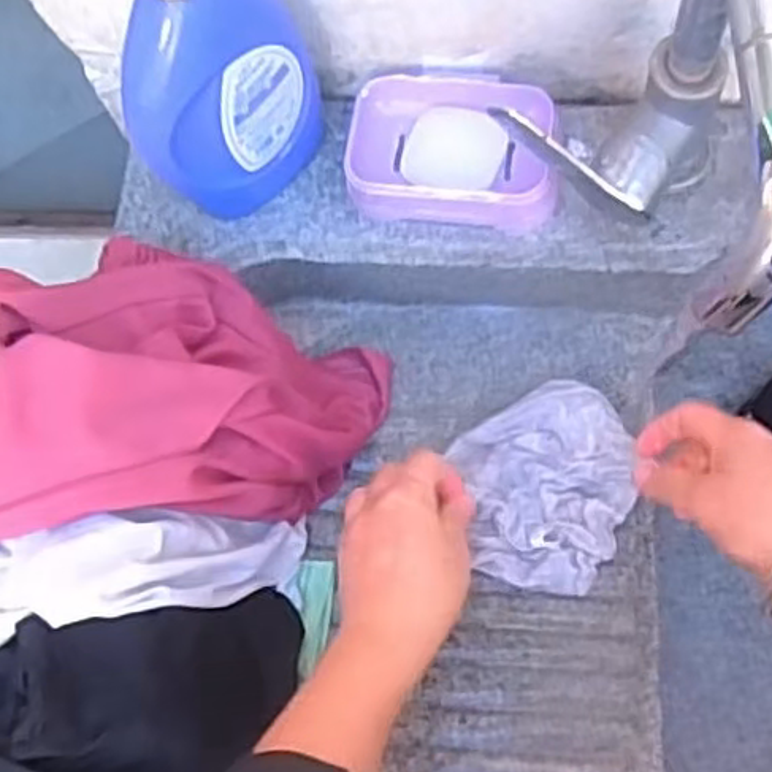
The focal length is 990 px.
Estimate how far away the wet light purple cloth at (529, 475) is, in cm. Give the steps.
Endpoints: (556, 379), (556, 596)
True size ≈ 13.2 cm
Size in pixels = 596 - 379 = 217 px
Depth = focal length × true size / size in pixels = 990 × 13.2 / 217 = 60.2 cm
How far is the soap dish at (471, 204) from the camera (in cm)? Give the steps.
Endpoints: (344, 179), (559, 179)
True size ≈ 13.0 cm
Size in pixels = 559 - 344 = 215 px
Depth = focal length × true size / size in pixels = 990 × 13.0 / 215 = 59.9 cm
